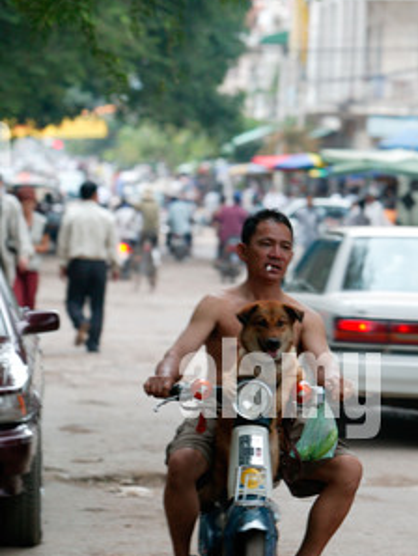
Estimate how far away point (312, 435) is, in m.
5.695
